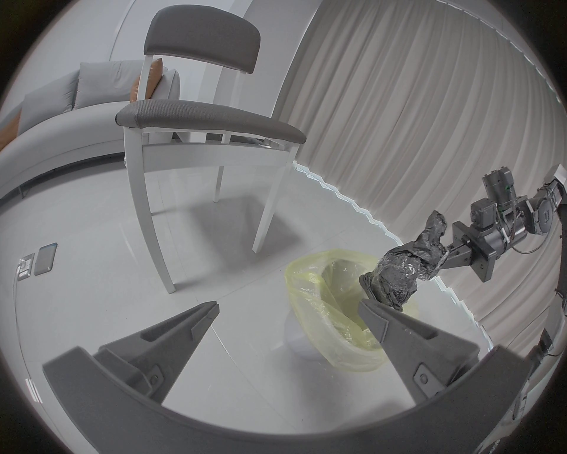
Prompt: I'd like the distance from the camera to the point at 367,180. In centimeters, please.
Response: Its depth is about 134.0 centimeters.

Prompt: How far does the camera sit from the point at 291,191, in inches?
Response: It's about 45.5 inches away.

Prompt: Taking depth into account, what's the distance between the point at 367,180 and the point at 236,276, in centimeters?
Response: About 143.1 centimeters, straight-line.

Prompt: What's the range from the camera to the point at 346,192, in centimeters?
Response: Depth: 148.6 centimeters.

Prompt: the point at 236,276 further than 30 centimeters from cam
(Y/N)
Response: Y

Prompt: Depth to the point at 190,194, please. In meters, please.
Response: It's 0.711 meters away.

